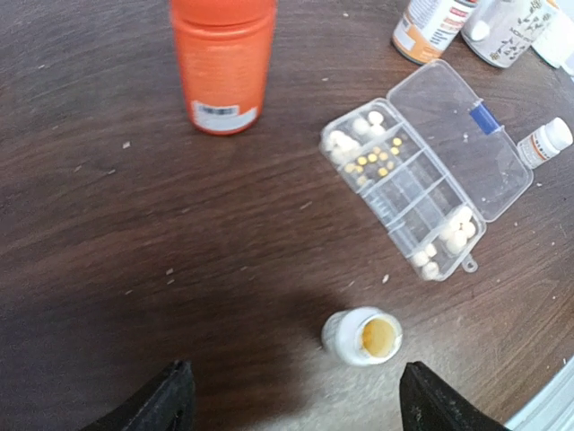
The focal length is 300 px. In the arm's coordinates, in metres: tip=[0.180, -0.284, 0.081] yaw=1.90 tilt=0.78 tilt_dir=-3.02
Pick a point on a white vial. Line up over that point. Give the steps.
White vial: pixel (363, 336)
Spot straight below the gripper: (272, 359)
Offset right in the image: about 0.036 m
Offset up in the image: about 0.014 m
Image right, in the arm's axes = (cos(yaw), sin(yaw)) = (cos(1.90), sin(1.90)) = (-0.323, 0.946)
Image up, in the arm's axes = (-sin(yaw), cos(yaw)) = (-0.946, -0.323)
Move = offset right * image right + offset up * image up = 0.036 * (-0.323, 0.946) + 0.014 * (-0.946, -0.323) = (-0.025, 0.030) m
Target = tip + move = (0.180, -0.284) + (-0.025, 0.030) = (0.155, -0.254) m
Length of the move = sqrt((-0.025)^2 + 0.030^2) = 0.039 m
Lined up already (within 0.02 m)? 0.039 >= 0.02, so no
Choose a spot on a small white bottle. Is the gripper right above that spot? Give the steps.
Small white bottle: pixel (544, 144)
Spot straight below the gripper: (272, 359)
Offset right in the image: about 0.251 m
Offset up in the image: about 0.165 m
Image right, in the arm's axes = (cos(yaw), sin(yaw)) = (cos(1.90), sin(1.90)) = (-0.323, 0.946)
Image up, in the arm's axes = (-sin(yaw), cos(yaw)) = (-0.946, -0.323)
Move = offset right * image right + offset up * image up = 0.251 * (-0.323, 0.946) + 0.165 * (-0.946, -0.323) = (-0.237, 0.184) m
Target = tip + move = (0.180, -0.284) + (-0.237, 0.184) = (-0.057, -0.100) m
Length of the move = sqrt((-0.237)^2 + 0.184^2) = 0.300 m
Lined up (within 0.02 m)? 0.300 >= 0.02, so no
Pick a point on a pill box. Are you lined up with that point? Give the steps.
Pill box: pixel (437, 170)
Spot straight below the gripper: (272, 359)
Offset right in the image: about 0.115 m
Offset up in the image: about 0.124 m
Image right, in the arm's axes = (cos(yaw), sin(yaw)) = (cos(1.90), sin(1.90)) = (-0.323, 0.946)
Image up, in the arm's axes = (-sin(yaw), cos(yaw)) = (-0.946, -0.323)
Move = offset right * image right + offset up * image up = 0.115 * (-0.323, 0.946) + 0.124 * (-0.946, -0.323) = (-0.154, 0.069) m
Target = tip + move = (0.180, -0.284) + (-0.154, 0.069) = (0.026, -0.215) m
Length of the move = sqrt((-0.154)^2 + 0.069^2) = 0.169 m
Lined up (within 0.02 m)? 0.169 >= 0.02, so no
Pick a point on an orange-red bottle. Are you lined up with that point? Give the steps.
Orange-red bottle: pixel (224, 36)
Spot straight below the gripper: (272, 359)
Offset right in the image: about -0.037 m
Offset up in the image: about 0.137 m
Image right, in the arm's axes = (cos(yaw), sin(yaw)) = (cos(1.90), sin(1.90)) = (-0.323, 0.946)
Image up, in the arm's axes = (-sin(yaw), cos(yaw)) = (-0.946, -0.323)
Move = offset right * image right + offset up * image up = -0.037 * (-0.323, 0.946) + 0.137 * (-0.946, -0.323) = (-0.118, -0.079) m
Target = tip + move = (0.180, -0.284) + (-0.118, -0.079) = (0.062, -0.363) m
Length of the move = sqrt((-0.118)^2 + (-0.079)^2) = 0.142 m
Lined up (within 0.02 m)? 0.142 >= 0.02, so no
